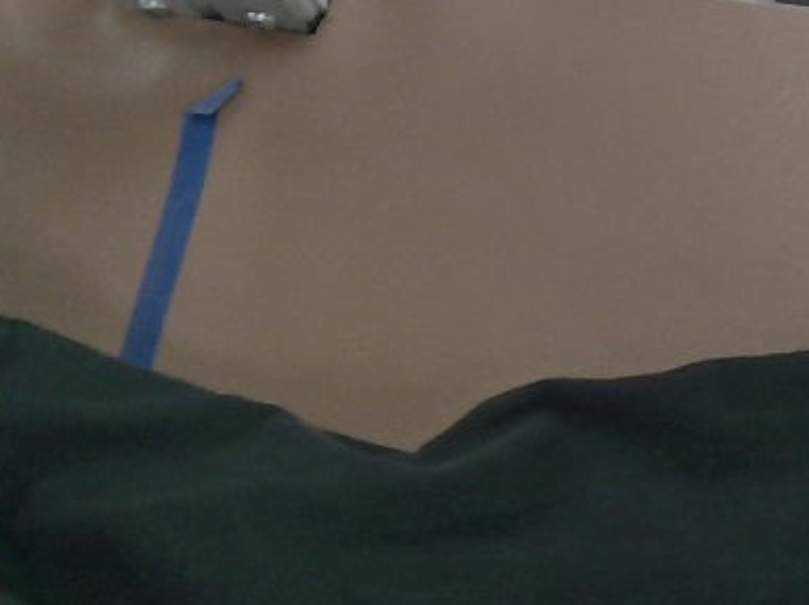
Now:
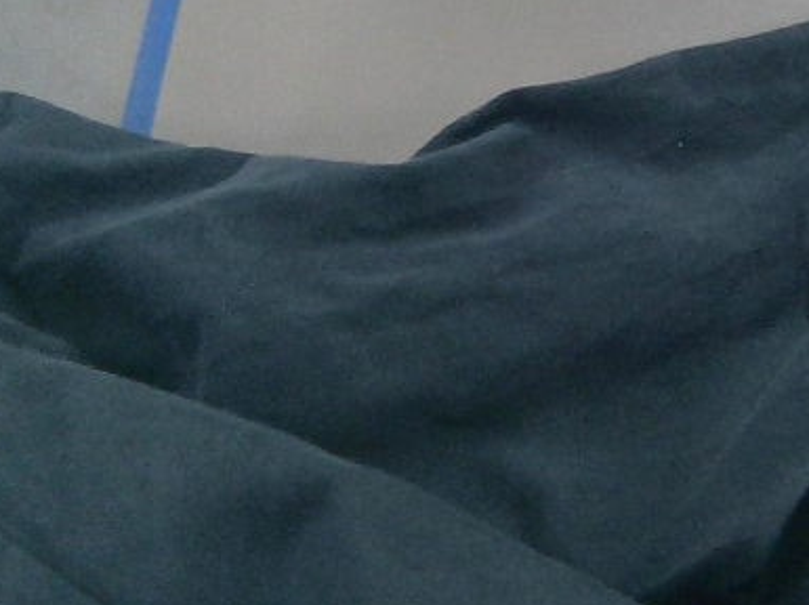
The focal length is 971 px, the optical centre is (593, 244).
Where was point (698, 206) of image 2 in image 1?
[727, 531]
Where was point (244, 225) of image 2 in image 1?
[272, 523]
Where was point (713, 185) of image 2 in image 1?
[741, 508]
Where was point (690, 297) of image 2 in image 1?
out of view
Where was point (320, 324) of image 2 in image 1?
out of view
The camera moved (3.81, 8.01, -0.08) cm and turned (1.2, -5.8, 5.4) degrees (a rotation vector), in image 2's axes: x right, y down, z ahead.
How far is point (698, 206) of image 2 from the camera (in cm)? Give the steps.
Same point in image 1: (727, 531)
Lens distortion: small
With the camera's turn undone = (727, 531) rotated by (-1.2, 5.8, -5.4) degrees = (858, 540)
Parallax in y = 540 - 206 = 334 px
Pixels from centre = 540 - 244 = 296 px
Depth = (focal length · move down - pixels from centre · move ahead) / parallax = (971 · 8.01 - 296 · (-0.08)) / 334 = (7777.71 - (-23.68)) / 334 = 7801.39 / 334 = 23.4 cm
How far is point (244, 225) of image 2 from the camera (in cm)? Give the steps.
Same point in image 1: (272, 523)
Lens distortion: small
With the camera's turn undone = (272, 523) rotated by (-1.2, 5.8, -5.4) degrees = (404, 561)
Parallax in y = 561 - 225 = 336 px
Pixels from centre = 561 - 244 = 317 px
Depth = (focal length · move down - pixels from centre · move ahead) / parallax = (971 · 8.01 - 317 · (-0.08)) / 336 = (7777.71 - (-25.36)) / 336 = 7803.07 / 336 = 23.2 cm
